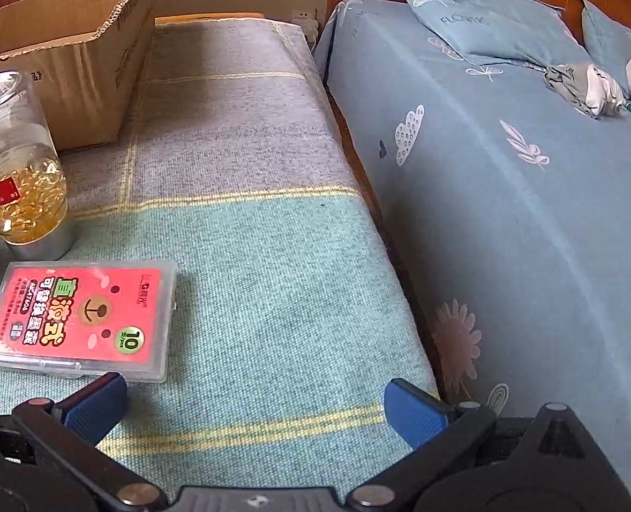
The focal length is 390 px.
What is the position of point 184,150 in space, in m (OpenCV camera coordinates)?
(-0.080, -0.067, 0.233)

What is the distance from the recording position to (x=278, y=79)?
31.2cm

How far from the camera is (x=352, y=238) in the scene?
207 millimetres

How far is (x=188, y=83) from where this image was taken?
0.292m

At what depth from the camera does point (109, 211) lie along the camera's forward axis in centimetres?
19.4

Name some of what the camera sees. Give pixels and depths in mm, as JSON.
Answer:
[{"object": "capsule jar", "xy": [9, 159], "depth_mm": 122}, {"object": "bed", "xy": [512, 188], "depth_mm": 481}, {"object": "red-labelled flat plastic case", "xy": [84, 320], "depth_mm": 144}]

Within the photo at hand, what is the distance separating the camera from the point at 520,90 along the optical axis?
0.707m

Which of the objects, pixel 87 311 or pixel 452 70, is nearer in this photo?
pixel 87 311

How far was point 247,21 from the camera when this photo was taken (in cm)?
40.1

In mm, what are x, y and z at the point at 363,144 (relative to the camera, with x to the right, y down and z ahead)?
(117, -258, 901)

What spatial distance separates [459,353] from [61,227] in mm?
579

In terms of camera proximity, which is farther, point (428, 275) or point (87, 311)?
point (428, 275)

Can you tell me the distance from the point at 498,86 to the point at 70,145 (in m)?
0.756

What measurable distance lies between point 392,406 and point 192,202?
0.147 meters

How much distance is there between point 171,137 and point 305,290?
14.1cm

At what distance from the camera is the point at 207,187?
8.51 inches

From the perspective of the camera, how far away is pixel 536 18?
925 millimetres

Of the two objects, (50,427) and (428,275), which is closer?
(50,427)
